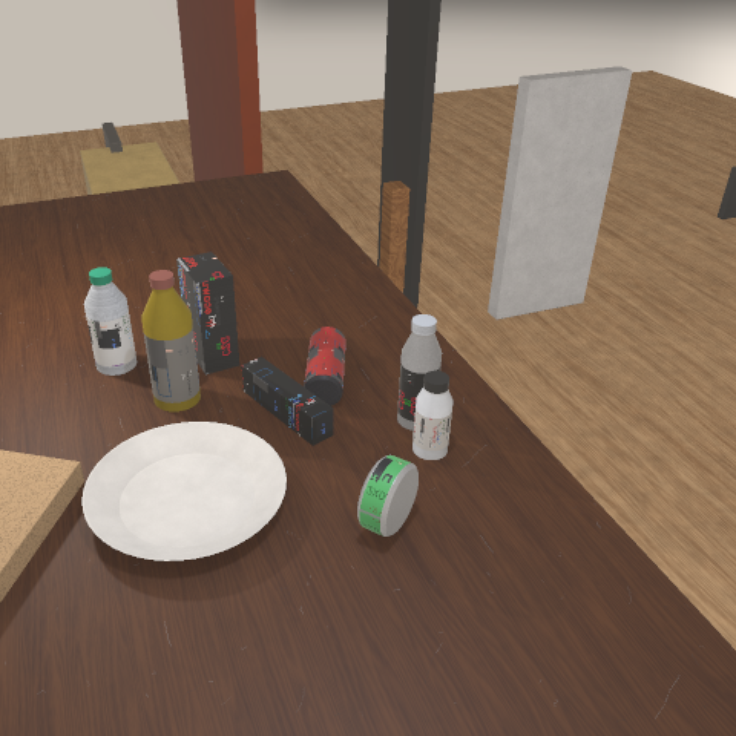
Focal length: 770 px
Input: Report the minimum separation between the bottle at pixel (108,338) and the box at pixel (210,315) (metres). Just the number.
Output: 0.08
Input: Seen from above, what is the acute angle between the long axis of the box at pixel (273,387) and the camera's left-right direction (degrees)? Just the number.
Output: 48
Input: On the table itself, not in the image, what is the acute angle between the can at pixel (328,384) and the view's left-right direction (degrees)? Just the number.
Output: 90
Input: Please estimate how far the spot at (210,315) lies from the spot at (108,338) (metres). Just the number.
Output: 0.15
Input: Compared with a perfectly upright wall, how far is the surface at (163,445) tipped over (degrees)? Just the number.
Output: 61
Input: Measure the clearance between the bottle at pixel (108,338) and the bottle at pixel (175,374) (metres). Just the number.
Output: 0.07
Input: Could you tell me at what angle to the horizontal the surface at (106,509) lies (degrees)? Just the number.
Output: 29
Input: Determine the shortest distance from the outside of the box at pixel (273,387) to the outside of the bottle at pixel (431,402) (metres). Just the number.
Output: 0.10
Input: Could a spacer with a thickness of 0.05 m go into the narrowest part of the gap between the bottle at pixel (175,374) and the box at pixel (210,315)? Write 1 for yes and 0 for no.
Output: 0
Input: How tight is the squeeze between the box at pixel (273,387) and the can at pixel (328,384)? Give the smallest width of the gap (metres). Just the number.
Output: 0.01
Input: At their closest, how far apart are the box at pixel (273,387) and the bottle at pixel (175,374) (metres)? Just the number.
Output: 0.06
